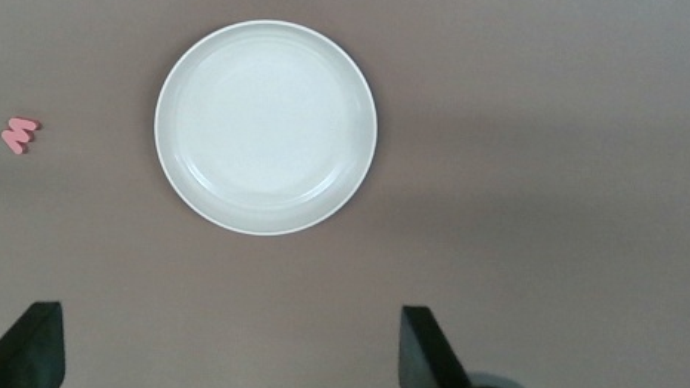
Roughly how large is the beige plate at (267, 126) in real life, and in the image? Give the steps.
Real span ≈ 20.0 cm
Edge pixels: (154, 128), (378, 128)
Apparent span = 378 − 154 = 224 px
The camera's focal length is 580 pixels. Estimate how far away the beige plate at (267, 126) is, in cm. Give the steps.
Distance = focal length × real span ÷ apparent span = 580 × 20.0 ÷ 224 = 51.8 cm
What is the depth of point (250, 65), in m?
0.518
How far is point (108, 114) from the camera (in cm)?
53.5
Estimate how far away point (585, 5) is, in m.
0.511
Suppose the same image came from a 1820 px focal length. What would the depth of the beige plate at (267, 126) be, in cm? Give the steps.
Distance = focal length × real span ÷ apparent span = 1820 × 20.0 ÷ 224 = 162.5 cm
